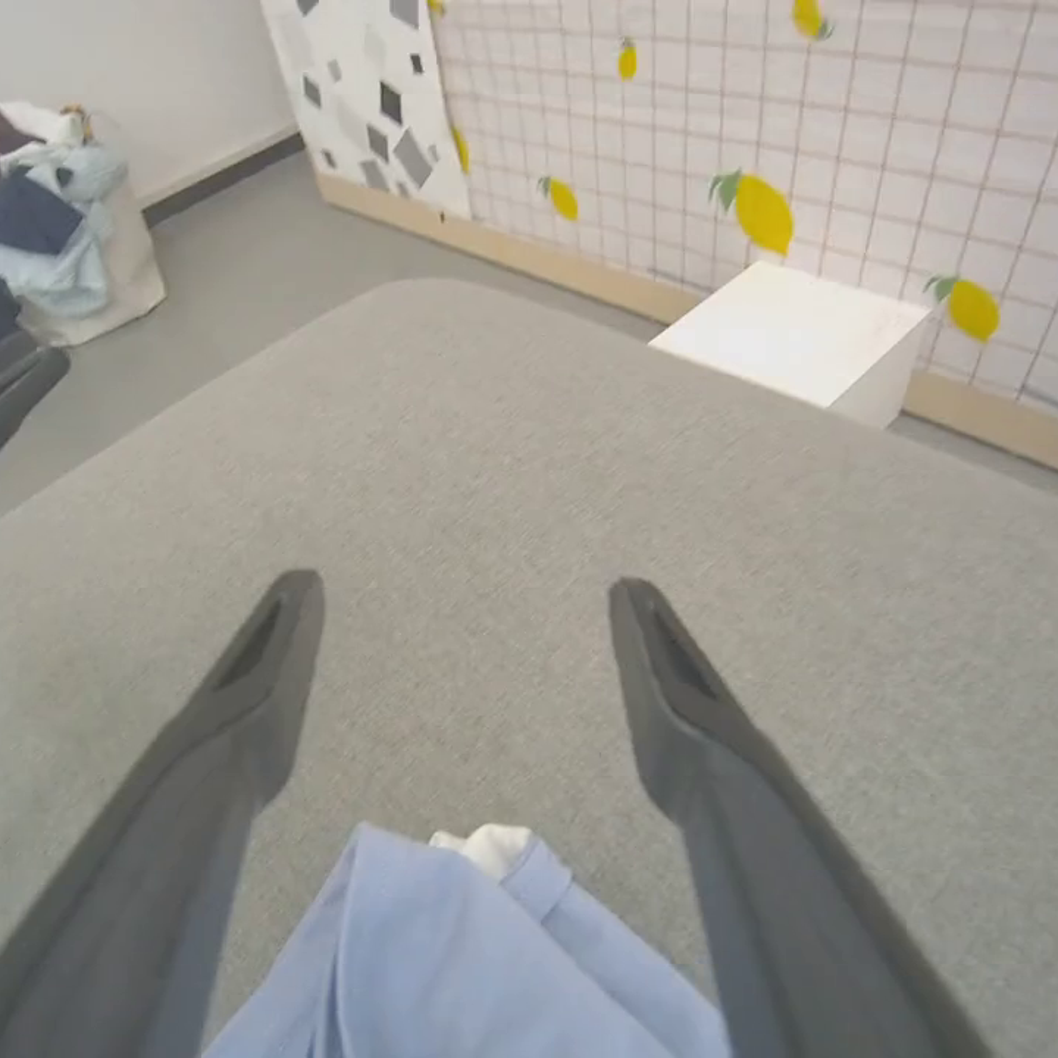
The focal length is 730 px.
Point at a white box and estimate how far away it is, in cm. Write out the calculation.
Location: (819, 340)
Edges: (708, 297), (912, 370)
Size in the image = √((912 − 708)² + (370 − 297)²) = 217 px
Actual size ≈ 24.4 cm
Depth = focal length × actual size ÷ size in the image = 730 × 24.4 ÷ 217 = 82.1 cm
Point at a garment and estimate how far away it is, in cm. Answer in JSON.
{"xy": [584, 986], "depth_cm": 21.8}
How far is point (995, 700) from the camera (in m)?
0.276
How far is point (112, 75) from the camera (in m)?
1.734
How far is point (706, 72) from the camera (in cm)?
84.2
